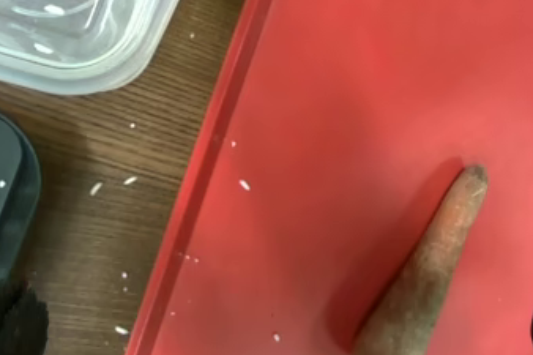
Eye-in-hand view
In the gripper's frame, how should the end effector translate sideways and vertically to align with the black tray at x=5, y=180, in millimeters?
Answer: You'd move 111 millimeters to the left and 36 millimeters down.
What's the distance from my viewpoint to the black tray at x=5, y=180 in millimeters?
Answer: Estimated at 201 millimeters.
